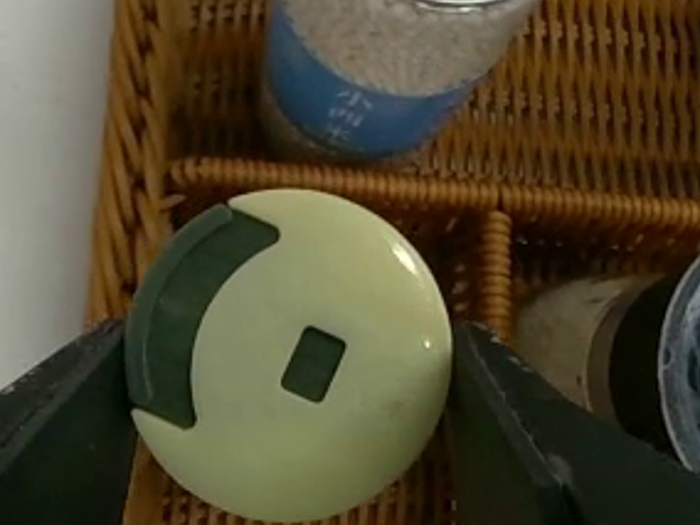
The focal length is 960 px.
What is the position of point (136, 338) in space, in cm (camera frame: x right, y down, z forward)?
(-2.9, 1.0, 13.1)

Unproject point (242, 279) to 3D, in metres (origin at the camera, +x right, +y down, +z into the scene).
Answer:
(-0.015, 0.002, 0.135)

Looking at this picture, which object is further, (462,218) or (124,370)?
(462,218)

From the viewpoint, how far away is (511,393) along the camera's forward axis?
0.11m

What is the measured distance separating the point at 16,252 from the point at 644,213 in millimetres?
189

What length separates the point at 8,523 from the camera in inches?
2.89

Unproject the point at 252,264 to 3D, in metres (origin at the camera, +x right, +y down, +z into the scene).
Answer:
(-0.014, 0.000, 0.135)

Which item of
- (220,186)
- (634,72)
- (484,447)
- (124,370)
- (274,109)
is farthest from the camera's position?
(634,72)

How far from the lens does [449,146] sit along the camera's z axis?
31.9 cm

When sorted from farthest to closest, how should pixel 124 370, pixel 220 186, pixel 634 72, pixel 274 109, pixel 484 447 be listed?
pixel 634 72, pixel 274 109, pixel 220 186, pixel 124 370, pixel 484 447

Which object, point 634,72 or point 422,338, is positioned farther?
point 634,72

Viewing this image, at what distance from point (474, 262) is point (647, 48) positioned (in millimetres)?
122

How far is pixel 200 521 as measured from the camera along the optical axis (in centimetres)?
28.8

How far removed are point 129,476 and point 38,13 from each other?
246mm

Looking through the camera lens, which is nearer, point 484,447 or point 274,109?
point 484,447

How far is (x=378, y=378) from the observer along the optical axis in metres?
0.13

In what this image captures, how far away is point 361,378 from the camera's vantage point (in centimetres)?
13.3

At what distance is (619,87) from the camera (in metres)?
0.33

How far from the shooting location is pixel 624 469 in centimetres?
8.5

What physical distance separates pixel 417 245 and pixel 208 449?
0.17 meters

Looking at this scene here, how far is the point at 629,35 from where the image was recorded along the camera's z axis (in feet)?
1.09

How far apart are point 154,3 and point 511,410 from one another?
0.19m

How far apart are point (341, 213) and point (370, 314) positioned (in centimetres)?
1.5
